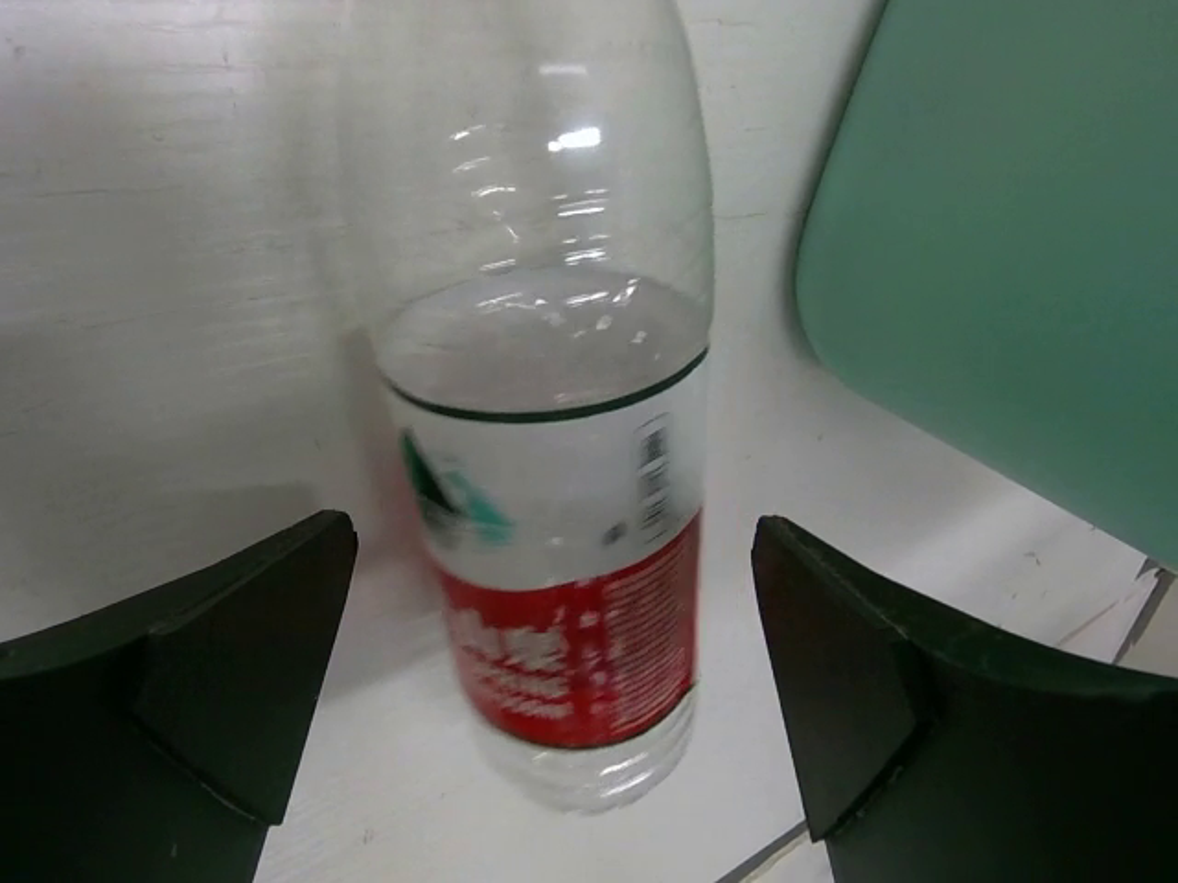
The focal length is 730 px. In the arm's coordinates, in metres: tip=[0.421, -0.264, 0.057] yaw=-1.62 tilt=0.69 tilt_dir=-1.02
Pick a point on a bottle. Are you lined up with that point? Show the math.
Bottle: pixel (562, 552)
Going straight down, the gripper lands at: (549, 529)
Offset right in the picture ≈ -0.010 m
Offset up in the picture ≈ 0.012 m (measured in the arm's xy plane; from this camera angle, the point appears below the landing spot)
Picture right, in the arm's axes = (cos(yaw), sin(yaw)) = (cos(-1.62), sin(-1.62)) = (-0.049, -0.999)
Picture up, in the arm's axes = (-sin(yaw), cos(yaw)) = (0.999, -0.049)
Move = offset right · picture right + offset up · picture up = -0.010 · (-0.049, -0.999) + 0.012 · (0.999, -0.049) = (0.012, 0.009) m
Target = tip + move = (0.421, -0.264) + (0.012, 0.009) = (0.433, -0.255) m
Distance to move = √(0.012² + 0.009²) = 0.015 m
Lined up (within 0.02 m)? 0.015 < 0.02, so yes
